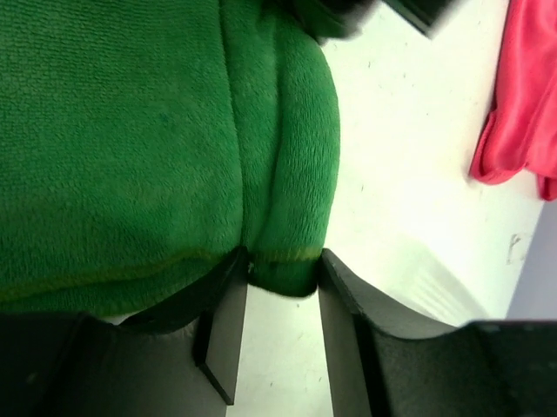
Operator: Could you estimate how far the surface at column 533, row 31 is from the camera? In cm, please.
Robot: Roughly 33.7 centimeters.
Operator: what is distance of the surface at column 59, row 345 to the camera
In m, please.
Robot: Looks like 0.032 meters.
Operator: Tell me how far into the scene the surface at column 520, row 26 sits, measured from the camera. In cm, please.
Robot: The surface at column 520, row 26 sits about 33.0 centimeters away.
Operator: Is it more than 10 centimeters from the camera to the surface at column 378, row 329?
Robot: no
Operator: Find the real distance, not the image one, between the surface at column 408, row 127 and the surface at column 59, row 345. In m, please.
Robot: 0.254 meters or so.
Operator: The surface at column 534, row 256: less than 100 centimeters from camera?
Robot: yes
